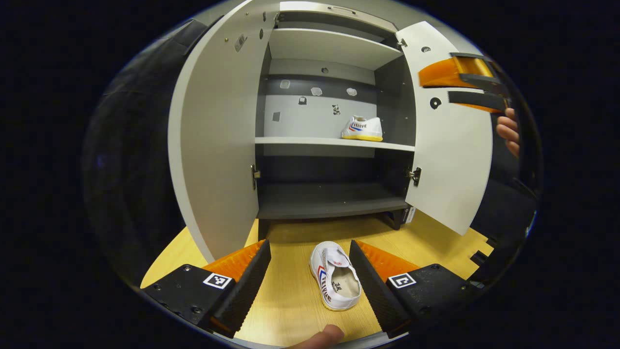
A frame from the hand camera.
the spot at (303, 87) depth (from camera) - 521 mm.
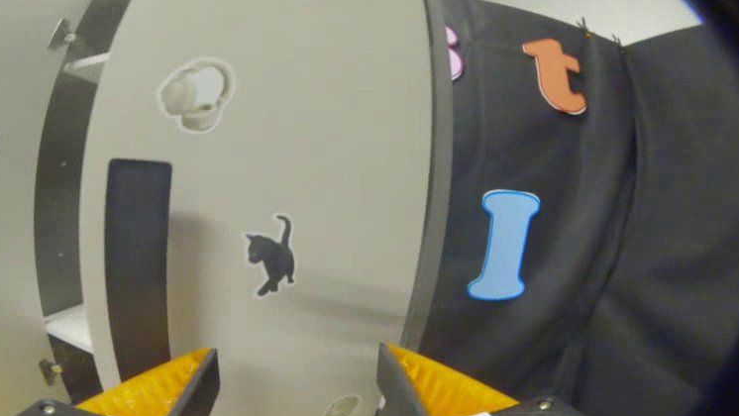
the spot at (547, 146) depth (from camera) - 746 mm.
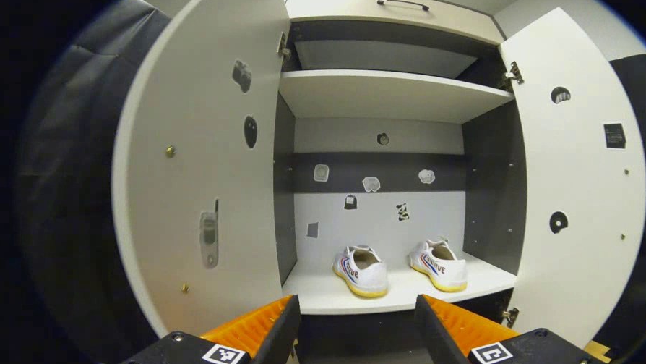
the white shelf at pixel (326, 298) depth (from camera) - 348 mm.
